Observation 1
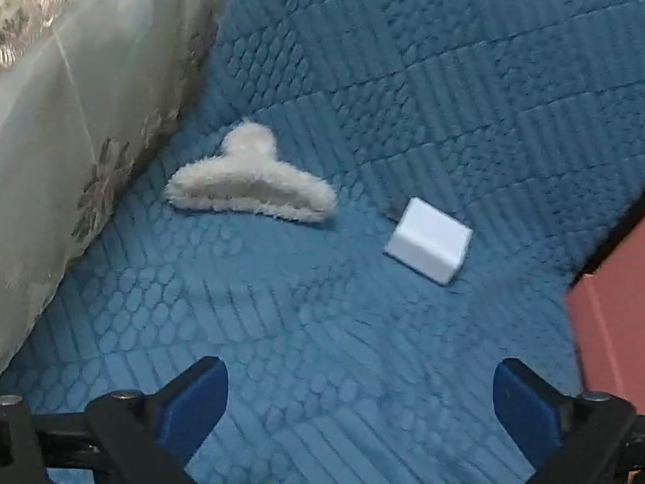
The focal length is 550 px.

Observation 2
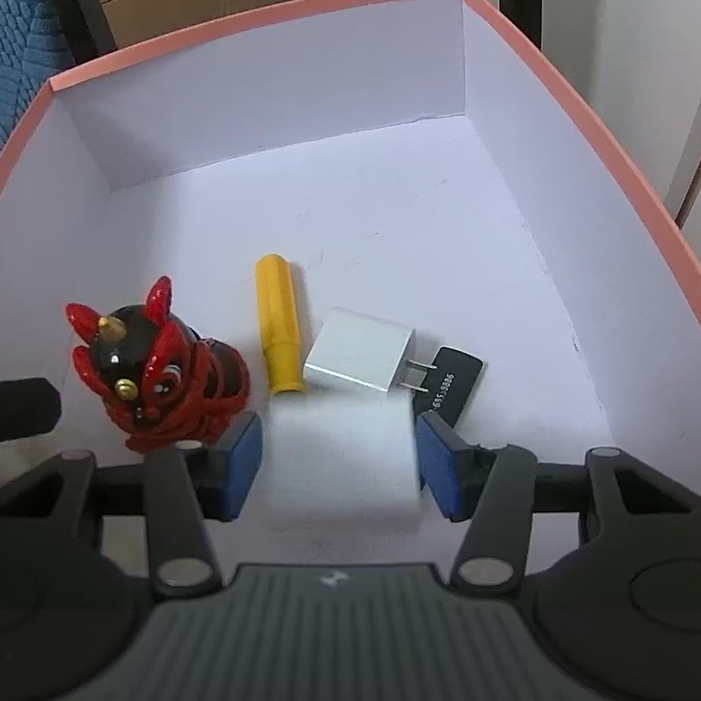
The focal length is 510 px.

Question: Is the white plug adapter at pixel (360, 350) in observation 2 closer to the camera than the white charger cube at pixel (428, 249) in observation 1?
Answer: Yes

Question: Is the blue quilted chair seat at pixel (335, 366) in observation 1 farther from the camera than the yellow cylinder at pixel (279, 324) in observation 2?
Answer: Yes

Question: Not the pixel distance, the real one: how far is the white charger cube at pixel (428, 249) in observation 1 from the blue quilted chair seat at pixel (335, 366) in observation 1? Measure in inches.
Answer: Around 4.6 inches

